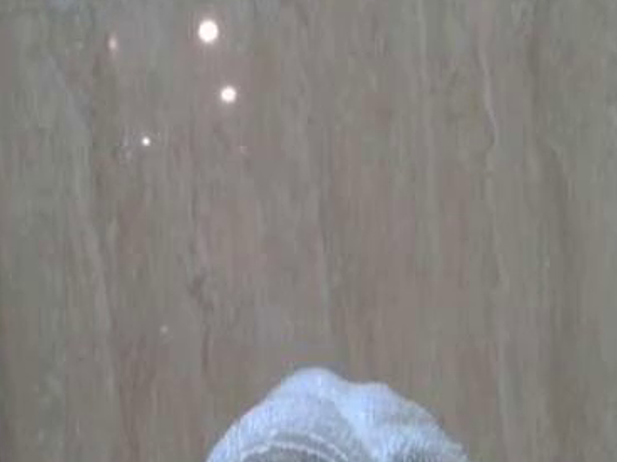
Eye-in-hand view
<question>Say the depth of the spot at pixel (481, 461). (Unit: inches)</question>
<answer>15.5 in</answer>
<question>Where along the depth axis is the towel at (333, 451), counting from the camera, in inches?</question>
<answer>6.0 in</answer>
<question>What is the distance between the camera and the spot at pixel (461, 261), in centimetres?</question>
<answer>40.1 cm</answer>
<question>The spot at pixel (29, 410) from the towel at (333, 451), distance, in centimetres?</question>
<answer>30.9 cm</answer>
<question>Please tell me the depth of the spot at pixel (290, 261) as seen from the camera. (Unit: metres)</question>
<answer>0.395 m</answer>
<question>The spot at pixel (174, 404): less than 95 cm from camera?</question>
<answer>yep</answer>
